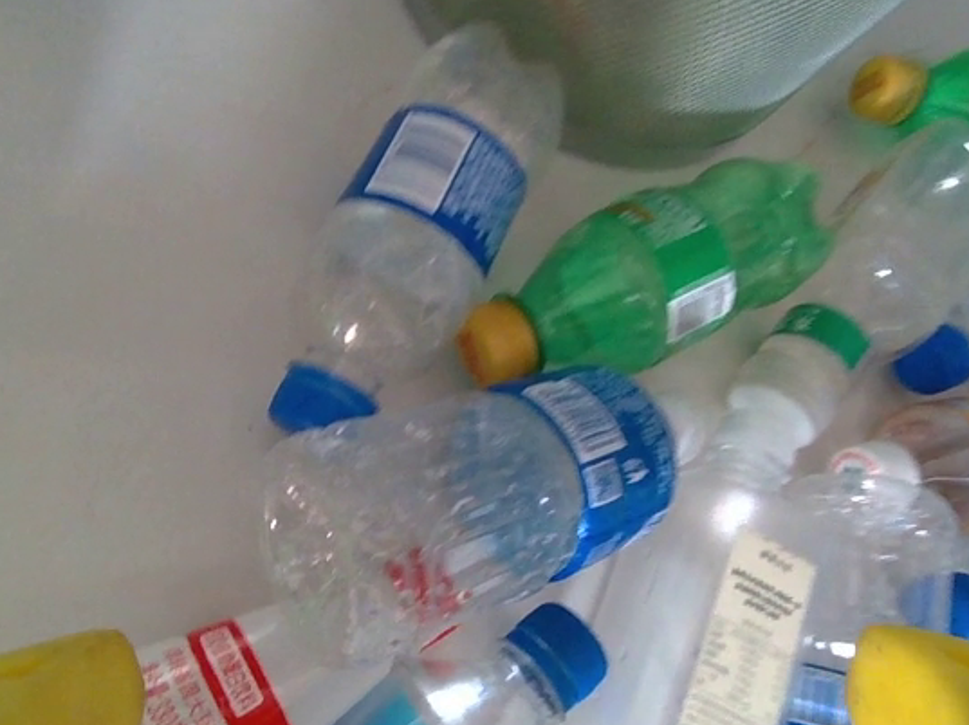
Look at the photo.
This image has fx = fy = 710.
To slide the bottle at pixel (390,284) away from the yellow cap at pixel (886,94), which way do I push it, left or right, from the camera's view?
left
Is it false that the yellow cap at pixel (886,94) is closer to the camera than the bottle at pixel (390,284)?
yes
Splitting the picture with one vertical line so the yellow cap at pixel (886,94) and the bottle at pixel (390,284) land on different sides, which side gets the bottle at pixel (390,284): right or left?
left
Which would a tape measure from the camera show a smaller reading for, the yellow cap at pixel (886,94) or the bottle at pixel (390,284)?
the bottle
